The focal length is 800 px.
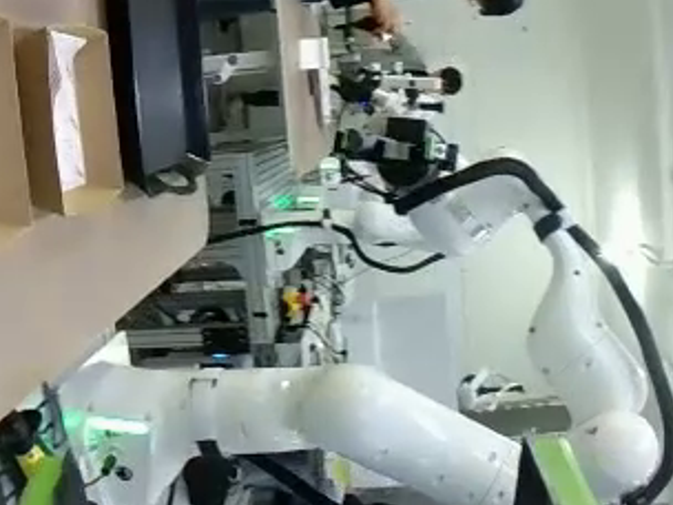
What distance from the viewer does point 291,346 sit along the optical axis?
298.4cm

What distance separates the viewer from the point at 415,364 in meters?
2.494

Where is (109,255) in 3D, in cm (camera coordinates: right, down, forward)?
(-21.2, 0.5, 73.2)

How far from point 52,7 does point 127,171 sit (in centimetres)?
21.0

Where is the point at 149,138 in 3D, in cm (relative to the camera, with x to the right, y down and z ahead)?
(-20.4, -12.3, 85.0)

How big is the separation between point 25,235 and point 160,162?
0.335 metres

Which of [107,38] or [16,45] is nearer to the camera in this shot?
[16,45]

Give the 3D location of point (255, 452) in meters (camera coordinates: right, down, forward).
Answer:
(-0.101, 0.256, 0.997)

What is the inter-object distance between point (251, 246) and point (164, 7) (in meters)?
1.531

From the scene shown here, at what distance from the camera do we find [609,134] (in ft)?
14.896

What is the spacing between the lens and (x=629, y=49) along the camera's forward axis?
14.078ft

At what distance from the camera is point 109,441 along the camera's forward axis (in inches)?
38.20

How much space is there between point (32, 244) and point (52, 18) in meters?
0.193

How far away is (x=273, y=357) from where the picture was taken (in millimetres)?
2851

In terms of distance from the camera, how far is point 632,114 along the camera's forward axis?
4369 mm

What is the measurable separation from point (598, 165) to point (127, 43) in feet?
14.410

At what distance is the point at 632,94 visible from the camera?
4.343 m

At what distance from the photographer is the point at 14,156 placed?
504 millimetres

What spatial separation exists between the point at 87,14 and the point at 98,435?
527 millimetres
